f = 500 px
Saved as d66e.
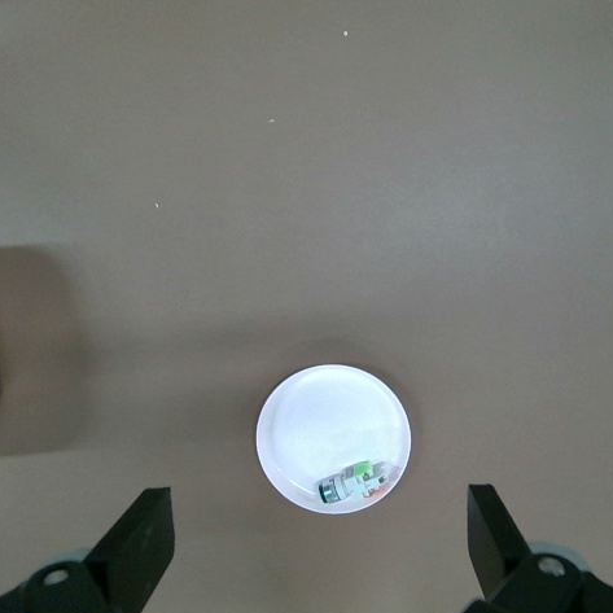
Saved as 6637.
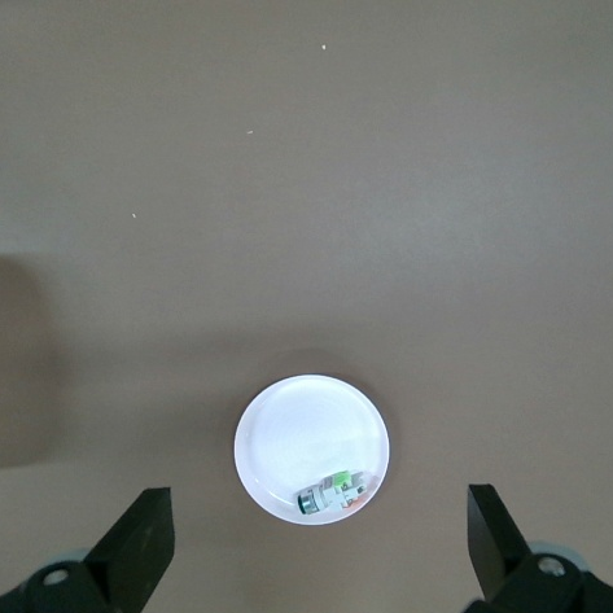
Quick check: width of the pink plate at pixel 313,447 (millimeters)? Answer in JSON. {"value_mm": 184}
